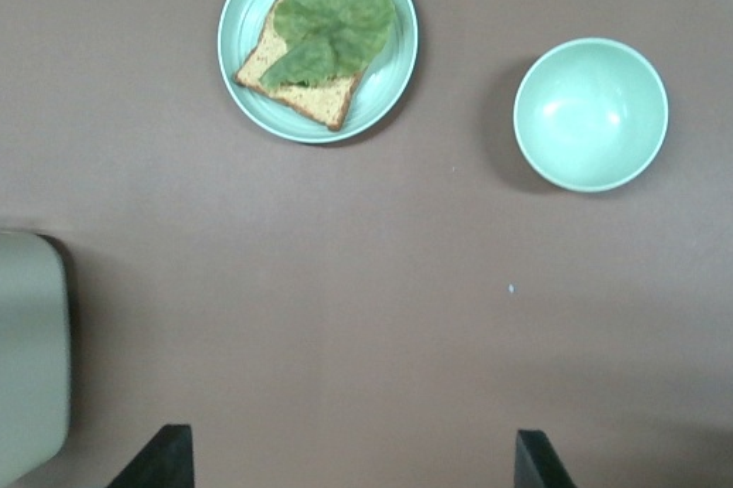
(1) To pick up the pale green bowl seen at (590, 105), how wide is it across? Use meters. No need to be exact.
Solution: 0.14 meters.
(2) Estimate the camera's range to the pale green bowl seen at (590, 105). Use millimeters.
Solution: 526 millimeters.
